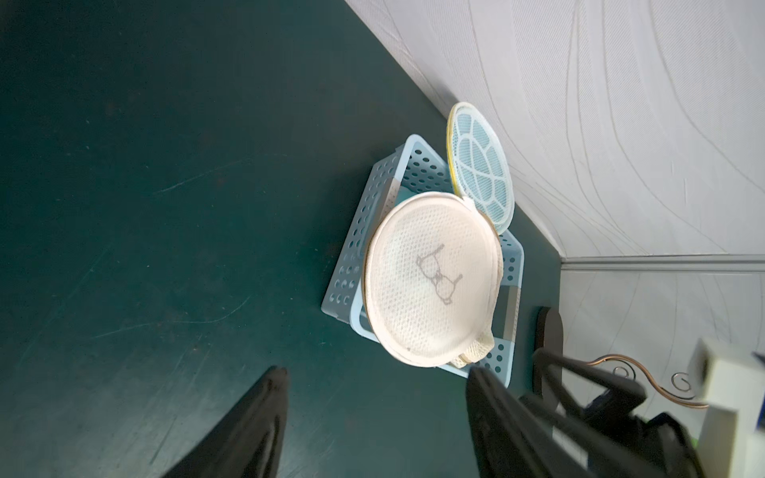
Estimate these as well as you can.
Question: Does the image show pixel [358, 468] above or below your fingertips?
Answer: below

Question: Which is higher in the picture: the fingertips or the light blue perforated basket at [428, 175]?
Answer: the light blue perforated basket at [428, 175]

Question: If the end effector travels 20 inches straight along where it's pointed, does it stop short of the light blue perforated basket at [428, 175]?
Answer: no

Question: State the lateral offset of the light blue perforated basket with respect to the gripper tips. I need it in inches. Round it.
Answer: 3 to the right

